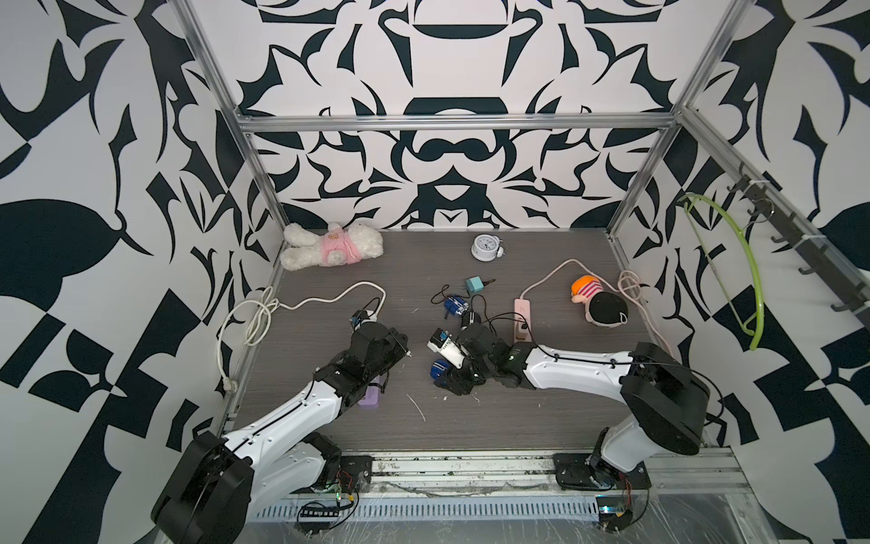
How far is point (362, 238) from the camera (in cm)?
107.2
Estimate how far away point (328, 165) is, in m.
1.058
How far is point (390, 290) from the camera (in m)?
1.033
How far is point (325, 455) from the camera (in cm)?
64.3
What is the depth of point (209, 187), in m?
0.840
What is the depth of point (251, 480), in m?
0.421
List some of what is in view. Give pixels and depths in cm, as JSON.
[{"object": "teal usb charger plug", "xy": [475, 284], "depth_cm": 104.3}, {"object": "aluminium frame", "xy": [699, 482], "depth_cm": 74.4}, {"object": "small white alarm clock", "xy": [485, 247], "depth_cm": 112.6}, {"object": "green plastic hanger", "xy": [687, 207], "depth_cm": 88.7}, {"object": "pink power strip cable", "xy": [629, 282], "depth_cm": 113.3}, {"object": "white power strip cable", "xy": [229, 384], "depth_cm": 88.9}]
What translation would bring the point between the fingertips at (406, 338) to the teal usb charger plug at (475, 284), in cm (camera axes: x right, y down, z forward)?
19.3, -12.6, 18.5
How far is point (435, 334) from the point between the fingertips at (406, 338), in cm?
12.6
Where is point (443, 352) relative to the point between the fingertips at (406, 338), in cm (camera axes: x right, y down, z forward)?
9.1, 1.1, -9.2
